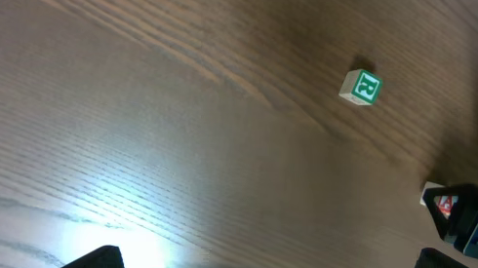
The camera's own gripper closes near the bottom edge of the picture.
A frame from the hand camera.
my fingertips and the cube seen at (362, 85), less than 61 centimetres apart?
Yes
